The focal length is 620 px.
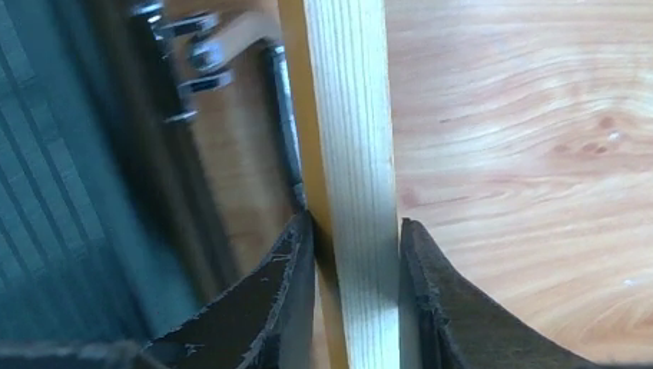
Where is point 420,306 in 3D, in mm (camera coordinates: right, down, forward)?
(16, 21, 107)

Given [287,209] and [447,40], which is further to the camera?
[287,209]

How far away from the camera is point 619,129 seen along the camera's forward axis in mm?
225

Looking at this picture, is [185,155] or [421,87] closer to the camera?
[185,155]

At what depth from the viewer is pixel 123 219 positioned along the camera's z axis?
0.136 metres

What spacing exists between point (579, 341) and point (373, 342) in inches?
7.02

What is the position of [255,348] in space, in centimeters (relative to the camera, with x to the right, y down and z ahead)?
(-0.8, 2.0, 7.7)

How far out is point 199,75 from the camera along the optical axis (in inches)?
6.18

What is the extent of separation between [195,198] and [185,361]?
96 millimetres

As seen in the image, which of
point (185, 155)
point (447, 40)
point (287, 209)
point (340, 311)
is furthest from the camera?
point (287, 209)

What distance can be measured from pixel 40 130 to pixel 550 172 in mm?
177

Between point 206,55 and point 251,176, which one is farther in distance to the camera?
point 251,176

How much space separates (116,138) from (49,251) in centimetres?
3.1

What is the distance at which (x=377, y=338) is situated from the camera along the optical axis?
141 mm

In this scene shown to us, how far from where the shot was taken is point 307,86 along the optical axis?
117 millimetres

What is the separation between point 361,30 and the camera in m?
0.114

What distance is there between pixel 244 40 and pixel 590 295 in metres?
0.191

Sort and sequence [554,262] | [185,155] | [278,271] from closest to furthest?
[278,271]
[185,155]
[554,262]

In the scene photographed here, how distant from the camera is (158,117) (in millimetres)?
140

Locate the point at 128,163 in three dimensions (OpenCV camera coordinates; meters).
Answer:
(-0.041, -0.004, 0.131)

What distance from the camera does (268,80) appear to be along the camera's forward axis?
0.625 ft

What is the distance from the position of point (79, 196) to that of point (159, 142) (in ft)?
0.066

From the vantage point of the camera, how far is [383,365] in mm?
145
